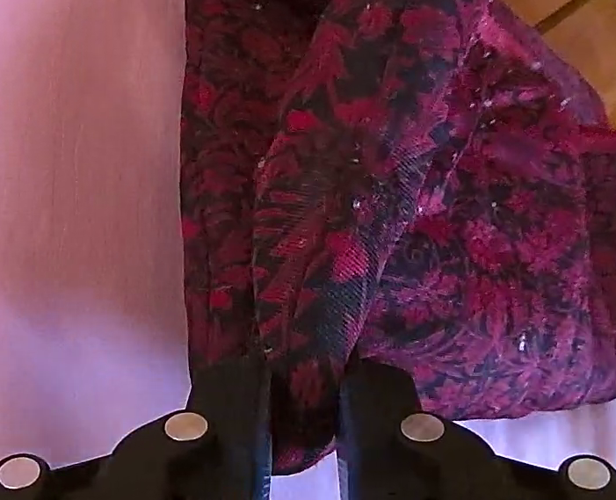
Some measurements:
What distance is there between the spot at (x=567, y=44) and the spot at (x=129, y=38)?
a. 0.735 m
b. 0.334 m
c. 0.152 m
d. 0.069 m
a

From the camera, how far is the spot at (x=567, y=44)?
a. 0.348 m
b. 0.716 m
b

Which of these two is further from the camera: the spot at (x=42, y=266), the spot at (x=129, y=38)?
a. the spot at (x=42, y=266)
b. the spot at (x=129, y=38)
b

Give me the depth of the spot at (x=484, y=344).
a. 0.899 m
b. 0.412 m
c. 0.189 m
c

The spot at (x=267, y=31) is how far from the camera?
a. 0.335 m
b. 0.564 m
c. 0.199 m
c

